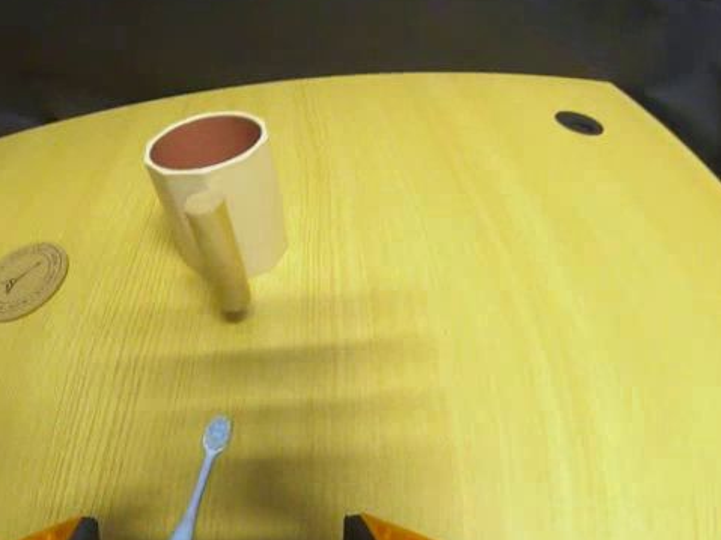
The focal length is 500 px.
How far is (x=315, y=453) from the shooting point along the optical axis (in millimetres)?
234

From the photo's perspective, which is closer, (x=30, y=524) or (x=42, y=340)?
(x=30, y=524)

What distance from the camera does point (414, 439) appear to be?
0.24m

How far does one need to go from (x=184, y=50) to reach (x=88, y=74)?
0.406 feet

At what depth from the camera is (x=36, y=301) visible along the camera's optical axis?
12.15 inches

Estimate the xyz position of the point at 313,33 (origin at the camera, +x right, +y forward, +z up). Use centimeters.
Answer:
(-3.1, 49.0, 30.3)

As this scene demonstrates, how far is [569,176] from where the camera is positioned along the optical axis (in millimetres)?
417

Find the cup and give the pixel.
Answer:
[235, 191]

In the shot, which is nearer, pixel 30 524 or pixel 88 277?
pixel 30 524

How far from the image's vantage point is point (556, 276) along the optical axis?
327mm

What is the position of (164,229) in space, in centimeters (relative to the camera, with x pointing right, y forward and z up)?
(-15.5, 36.7, 3.9)

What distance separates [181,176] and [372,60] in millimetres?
377

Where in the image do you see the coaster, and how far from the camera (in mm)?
[23, 280], 327 mm

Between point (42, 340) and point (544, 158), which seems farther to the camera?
point (544, 158)

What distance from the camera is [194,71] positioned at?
50.8cm

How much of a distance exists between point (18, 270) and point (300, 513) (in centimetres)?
32.4

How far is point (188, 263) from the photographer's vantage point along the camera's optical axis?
33.1cm

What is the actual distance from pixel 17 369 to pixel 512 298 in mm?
342

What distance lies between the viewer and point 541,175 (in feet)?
1.36
